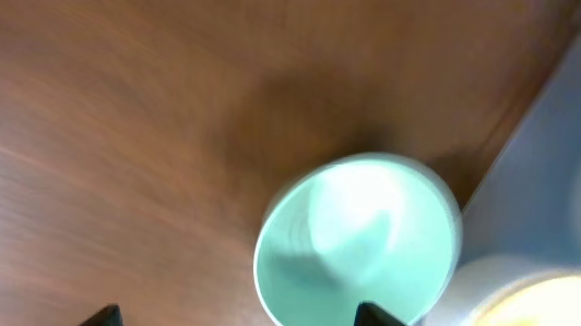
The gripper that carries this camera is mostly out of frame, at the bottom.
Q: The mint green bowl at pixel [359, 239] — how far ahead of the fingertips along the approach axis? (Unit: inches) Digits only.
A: 5.0
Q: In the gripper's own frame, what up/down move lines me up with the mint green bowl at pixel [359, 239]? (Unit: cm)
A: down by 5.6
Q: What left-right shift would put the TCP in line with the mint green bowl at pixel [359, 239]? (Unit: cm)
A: right by 7.7
